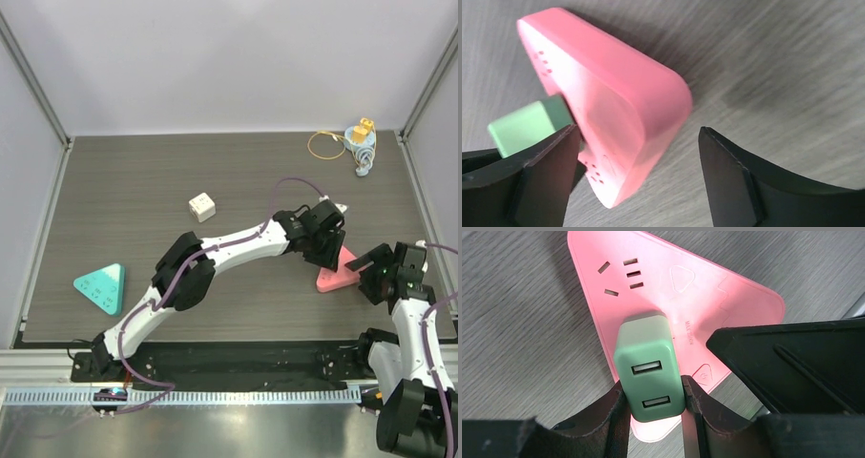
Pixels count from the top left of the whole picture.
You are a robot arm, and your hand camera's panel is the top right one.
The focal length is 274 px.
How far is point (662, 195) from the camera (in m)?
0.224
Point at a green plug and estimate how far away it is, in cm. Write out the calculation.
Location: (522, 127)
Edge pixels: (494, 142), (567, 107)
Size in pixels = √((567 − 494)² + (142 − 107)²) = 81 px
Physical size ≈ 4.6 cm
Depth = focal length × physical size / size in pixels = 274 × 4.6 / 81 = 15.6 cm
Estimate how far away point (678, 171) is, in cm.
20.4
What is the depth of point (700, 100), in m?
0.170
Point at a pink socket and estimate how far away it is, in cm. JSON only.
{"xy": [607, 83], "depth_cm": 12.9}
